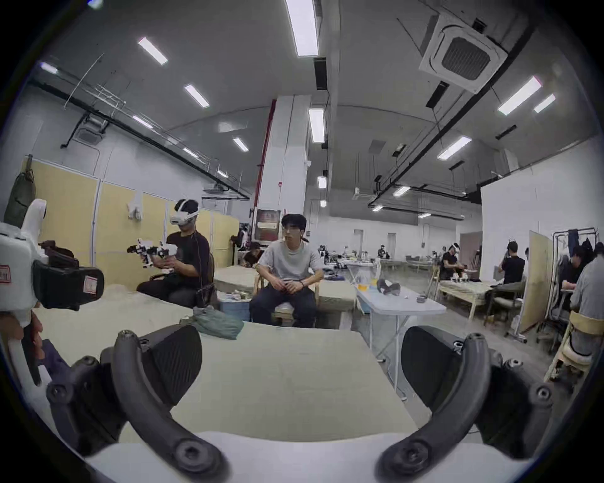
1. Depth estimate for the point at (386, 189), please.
689.4 cm
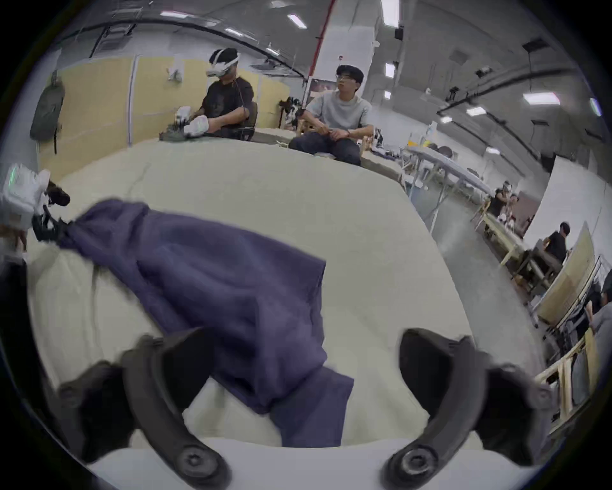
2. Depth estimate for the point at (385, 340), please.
17.9 cm
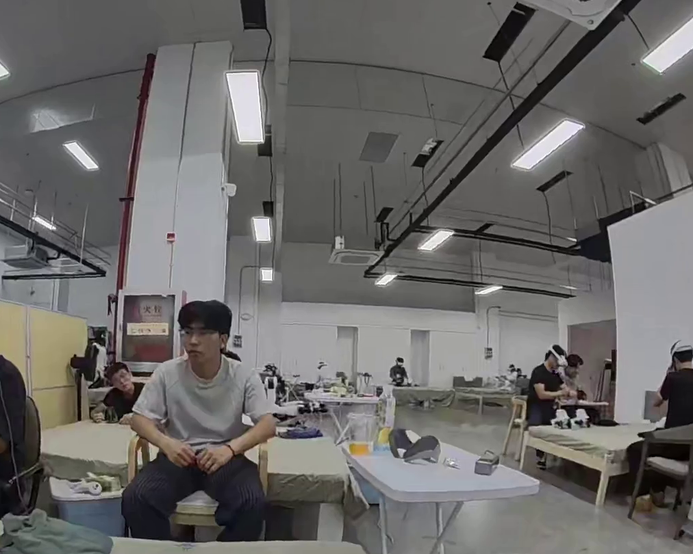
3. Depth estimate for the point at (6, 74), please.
387.1 cm
